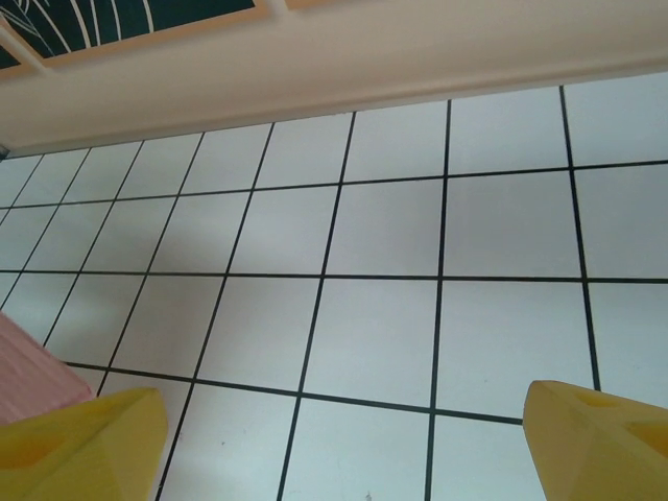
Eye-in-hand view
farther from camera (pixel (394, 140) vs pixel (122, 199)) = pixel (122, 199)
camera-to-pixel (312, 50) distance (m) = 0.429
pixel (47, 76) observed depth (m) = 0.535
